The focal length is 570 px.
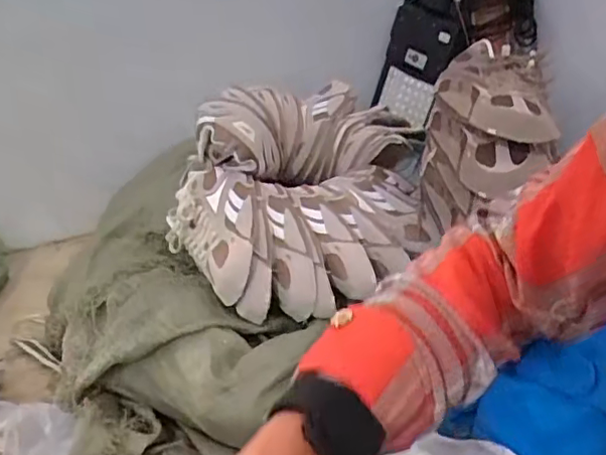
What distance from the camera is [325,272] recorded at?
2.569ft

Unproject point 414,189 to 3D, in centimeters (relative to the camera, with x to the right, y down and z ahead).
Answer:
(20.0, -6.8, 102.9)

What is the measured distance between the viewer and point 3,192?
120.5 cm

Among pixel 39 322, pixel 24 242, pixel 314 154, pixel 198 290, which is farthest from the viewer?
pixel 24 242

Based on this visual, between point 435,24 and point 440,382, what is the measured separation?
117.7cm

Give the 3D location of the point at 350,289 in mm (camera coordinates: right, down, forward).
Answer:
(67, 87, 801)

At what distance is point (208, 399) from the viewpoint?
700mm

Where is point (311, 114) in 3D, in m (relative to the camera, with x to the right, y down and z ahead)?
(0.015, -0.198, 0.998)

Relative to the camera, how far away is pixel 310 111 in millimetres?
1000

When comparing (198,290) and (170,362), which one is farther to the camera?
(198,290)

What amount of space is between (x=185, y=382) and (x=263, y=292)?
0.15m

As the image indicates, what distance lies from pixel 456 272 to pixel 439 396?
2.62 inches

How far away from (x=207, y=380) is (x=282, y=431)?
0.50 metres

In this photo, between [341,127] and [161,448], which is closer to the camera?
[161,448]

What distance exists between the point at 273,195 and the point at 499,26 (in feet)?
2.24

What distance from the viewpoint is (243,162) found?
864 millimetres

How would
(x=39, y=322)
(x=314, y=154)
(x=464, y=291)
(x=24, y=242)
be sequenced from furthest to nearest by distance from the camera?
1. (x=24, y=242)
2. (x=39, y=322)
3. (x=314, y=154)
4. (x=464, y=291)

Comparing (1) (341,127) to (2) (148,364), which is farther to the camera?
(1) (341,127)

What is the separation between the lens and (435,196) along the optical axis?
848 millimetres

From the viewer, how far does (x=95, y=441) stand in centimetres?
76.6

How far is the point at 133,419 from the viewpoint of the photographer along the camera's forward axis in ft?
2.67

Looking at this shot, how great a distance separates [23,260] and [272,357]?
755mm

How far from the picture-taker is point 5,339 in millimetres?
1088
